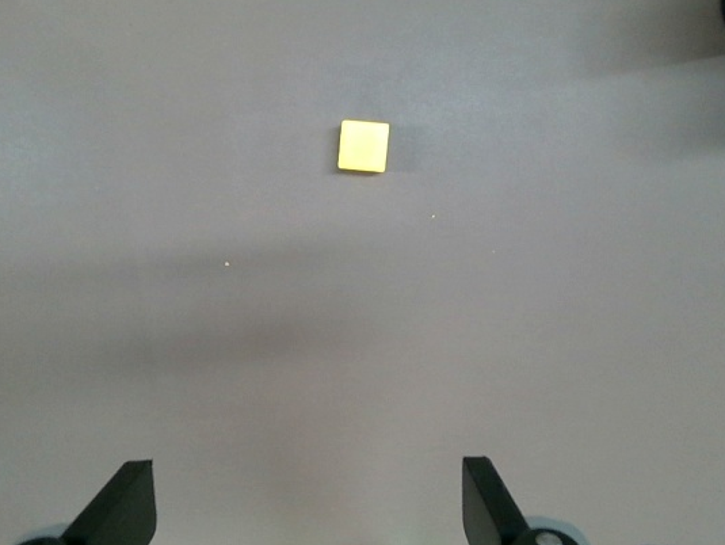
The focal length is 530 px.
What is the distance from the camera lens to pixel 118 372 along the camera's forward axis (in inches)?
25.07

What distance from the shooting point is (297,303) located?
62.1 cm

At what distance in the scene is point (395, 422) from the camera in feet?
2.141

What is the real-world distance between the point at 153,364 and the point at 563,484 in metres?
0.538

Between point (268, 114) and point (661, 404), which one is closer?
point (268, 114)

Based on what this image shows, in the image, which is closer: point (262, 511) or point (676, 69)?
point (676, 69)

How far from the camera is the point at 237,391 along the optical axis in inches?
25.30

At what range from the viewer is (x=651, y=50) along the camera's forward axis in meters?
0.570

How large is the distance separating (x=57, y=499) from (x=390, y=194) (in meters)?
0.588

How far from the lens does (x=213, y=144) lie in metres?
0.585

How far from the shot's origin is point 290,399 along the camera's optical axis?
0.645 meters

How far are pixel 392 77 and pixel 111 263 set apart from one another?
0.388 meters

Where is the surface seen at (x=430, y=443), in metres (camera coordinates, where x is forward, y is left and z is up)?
(0.659, -0.085, -0.215)

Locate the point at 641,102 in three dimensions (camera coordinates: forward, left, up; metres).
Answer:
(0.580, -0.304, 0.185)

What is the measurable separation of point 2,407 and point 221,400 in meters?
0.284

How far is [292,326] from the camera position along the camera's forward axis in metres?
0.627

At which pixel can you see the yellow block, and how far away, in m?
[363, 145], 0.545 m
